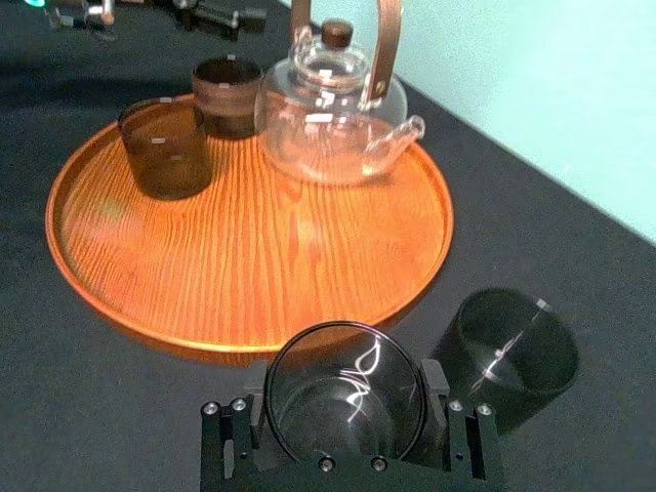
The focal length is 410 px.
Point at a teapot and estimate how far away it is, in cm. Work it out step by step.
Pixel: (331, 107)
Endpoints: (340, 19), (340, 183)
Size in the image = 183 − 19 = 164 px
Real size ≈ 13.3 cm
Distance = focal length × real size ÷ size in the image = 410 × 13.3 ÷ 164 = 33.2 cm
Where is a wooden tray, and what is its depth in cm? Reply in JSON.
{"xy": [217, 274], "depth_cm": 29.1}
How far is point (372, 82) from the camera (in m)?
0.305
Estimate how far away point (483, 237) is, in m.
0.350
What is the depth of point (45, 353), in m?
0.241
